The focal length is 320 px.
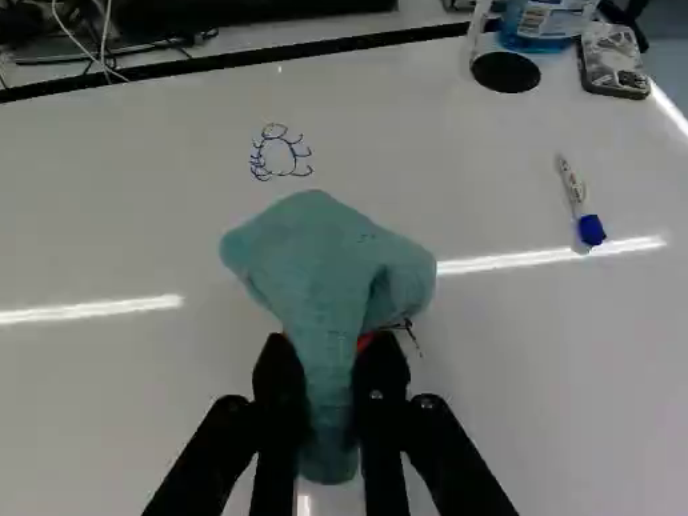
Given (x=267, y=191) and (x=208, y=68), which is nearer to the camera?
(x=267, y=191)

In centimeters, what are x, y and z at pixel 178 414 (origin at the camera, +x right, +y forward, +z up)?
(-13.8, 25.1, -13.0)

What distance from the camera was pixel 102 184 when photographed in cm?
36.8

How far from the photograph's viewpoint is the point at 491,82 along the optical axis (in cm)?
44.2

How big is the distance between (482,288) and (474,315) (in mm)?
29

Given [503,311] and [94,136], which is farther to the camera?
[94,136]

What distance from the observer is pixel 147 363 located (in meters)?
0.271

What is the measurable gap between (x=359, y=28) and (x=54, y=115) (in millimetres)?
465

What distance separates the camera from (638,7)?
6.158 feet

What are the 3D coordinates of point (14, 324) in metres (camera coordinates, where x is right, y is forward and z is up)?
(-0.323, 0.286, -0.065)

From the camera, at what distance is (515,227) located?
33.6cm

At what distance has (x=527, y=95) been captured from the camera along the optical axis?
1.419 ft

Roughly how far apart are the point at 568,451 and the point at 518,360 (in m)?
0.071

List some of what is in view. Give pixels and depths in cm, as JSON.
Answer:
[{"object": "white table", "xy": [90, 430], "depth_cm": 24.4}]

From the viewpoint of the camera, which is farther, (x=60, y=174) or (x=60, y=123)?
(x=60, y=123)

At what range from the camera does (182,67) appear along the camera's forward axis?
477 millimetres

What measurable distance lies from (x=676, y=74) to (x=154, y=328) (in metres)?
2.493

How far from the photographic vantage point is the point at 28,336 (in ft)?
0.922
